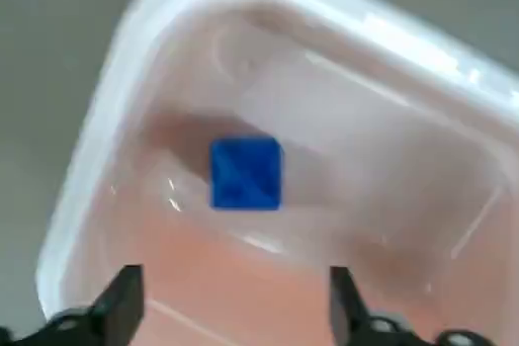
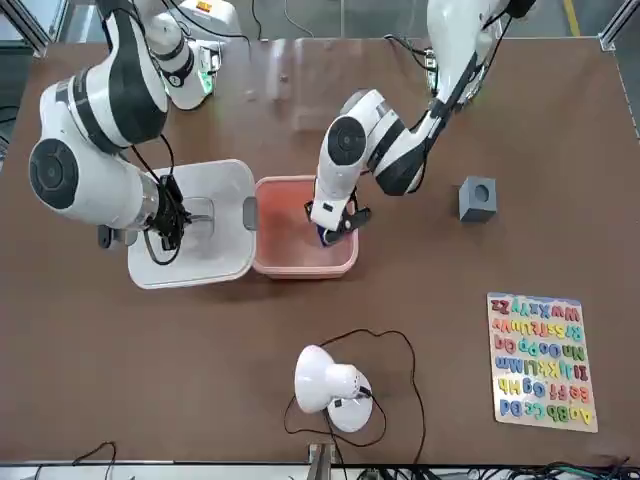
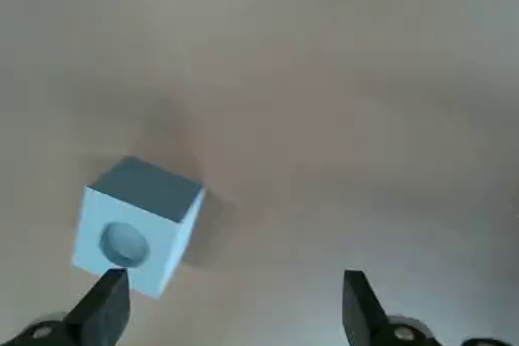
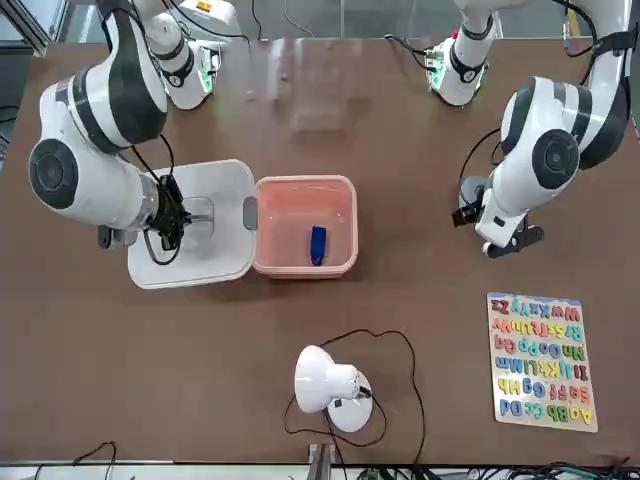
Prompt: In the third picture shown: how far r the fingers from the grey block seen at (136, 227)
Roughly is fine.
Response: About 22 cm

